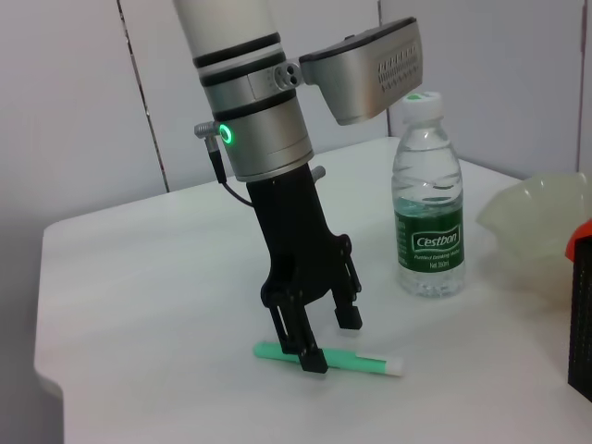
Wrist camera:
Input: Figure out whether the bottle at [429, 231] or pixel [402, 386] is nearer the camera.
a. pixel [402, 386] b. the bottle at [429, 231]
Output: a. pixel [402, 386]
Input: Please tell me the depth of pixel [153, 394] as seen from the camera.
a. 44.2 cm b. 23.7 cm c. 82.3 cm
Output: a. 44.2 cm
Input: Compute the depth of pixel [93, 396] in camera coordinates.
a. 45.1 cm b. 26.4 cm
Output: a. 45.1 cm
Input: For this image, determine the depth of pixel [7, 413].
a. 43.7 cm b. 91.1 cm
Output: b. 91.1 cm
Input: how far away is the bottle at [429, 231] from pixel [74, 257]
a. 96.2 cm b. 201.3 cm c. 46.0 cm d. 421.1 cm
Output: c. 46.0 cm
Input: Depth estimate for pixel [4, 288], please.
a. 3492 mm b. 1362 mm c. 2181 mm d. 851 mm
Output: d. 851 mm
